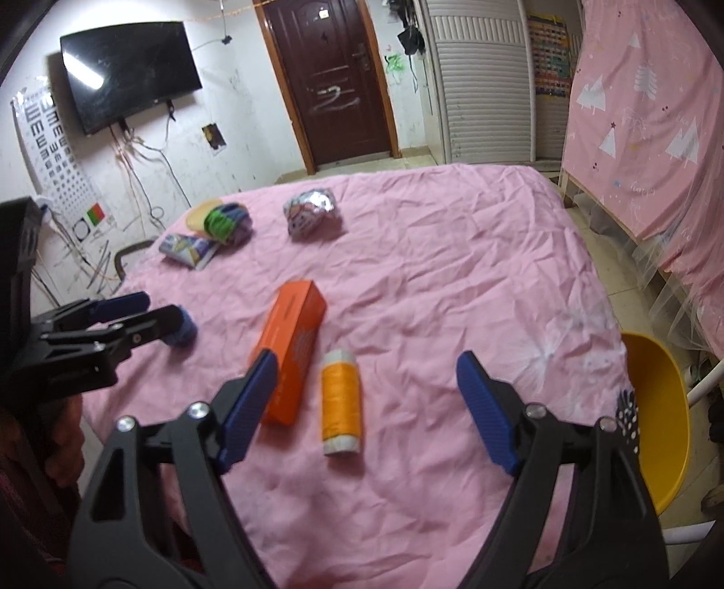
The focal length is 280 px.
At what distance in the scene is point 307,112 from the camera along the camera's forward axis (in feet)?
7.021

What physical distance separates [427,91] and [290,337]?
2146mm

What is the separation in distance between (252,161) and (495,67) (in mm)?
2008

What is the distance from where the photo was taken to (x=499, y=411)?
0.072m

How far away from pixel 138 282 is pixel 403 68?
96.77 inches

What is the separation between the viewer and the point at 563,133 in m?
1.584

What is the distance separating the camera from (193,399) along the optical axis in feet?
0.495

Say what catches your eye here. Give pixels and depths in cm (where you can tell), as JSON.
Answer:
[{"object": "blue ball", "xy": [183, 335], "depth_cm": 18.3}, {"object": "yellow bin", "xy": [656, 408]}, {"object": "orange thread spool", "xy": [342, 403]}, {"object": "orange box", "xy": [294, 349], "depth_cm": 14.8}]

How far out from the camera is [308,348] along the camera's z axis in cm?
16.1

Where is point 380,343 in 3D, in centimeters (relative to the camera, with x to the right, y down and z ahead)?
(0.8, 3.3, 15.9)

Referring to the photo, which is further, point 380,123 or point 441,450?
point 380,123

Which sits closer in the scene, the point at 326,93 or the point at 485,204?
the point at 485,204

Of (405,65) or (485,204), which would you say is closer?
(485,204)

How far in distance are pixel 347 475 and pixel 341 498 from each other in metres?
0.012

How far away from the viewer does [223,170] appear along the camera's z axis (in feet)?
5.234

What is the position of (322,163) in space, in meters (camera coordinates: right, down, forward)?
(-0.432, -1.189, 2.514)

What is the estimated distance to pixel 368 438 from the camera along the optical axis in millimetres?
120

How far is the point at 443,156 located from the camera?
186.2 centimetres
